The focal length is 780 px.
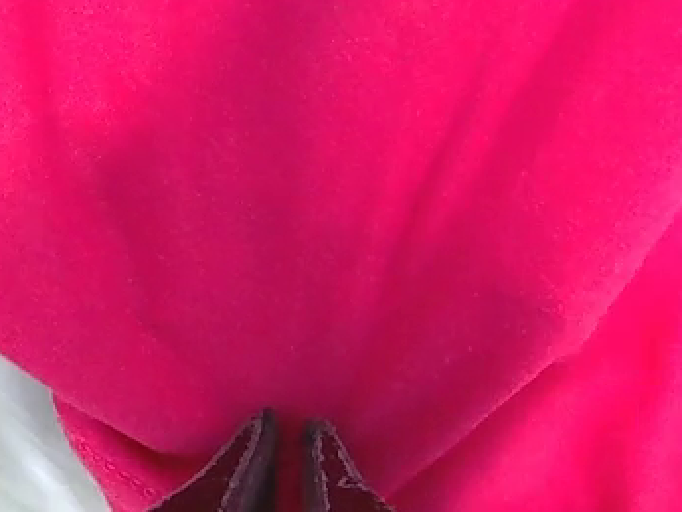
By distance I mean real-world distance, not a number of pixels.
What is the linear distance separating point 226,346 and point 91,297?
2.5 cm

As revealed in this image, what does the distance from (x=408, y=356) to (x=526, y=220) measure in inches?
1.30

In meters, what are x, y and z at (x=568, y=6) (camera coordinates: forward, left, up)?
(0.136, -0.038, 0.042)

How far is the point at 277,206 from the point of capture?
0.136m

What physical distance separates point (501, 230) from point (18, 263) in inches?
3.33

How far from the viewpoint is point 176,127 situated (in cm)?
13.0

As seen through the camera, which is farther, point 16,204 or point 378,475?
point 378,475

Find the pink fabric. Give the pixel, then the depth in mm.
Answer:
[382, 123], 136 mm

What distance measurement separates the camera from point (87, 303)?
5.27 inches

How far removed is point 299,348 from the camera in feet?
0.474

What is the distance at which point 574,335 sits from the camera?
0.476 ft

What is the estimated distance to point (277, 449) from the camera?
0.394 feet

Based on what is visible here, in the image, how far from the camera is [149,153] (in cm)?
13.1

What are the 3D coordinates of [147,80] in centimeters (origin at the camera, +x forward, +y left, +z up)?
(12.7, 3.1, 2.8)

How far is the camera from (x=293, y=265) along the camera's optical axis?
5.51 inches
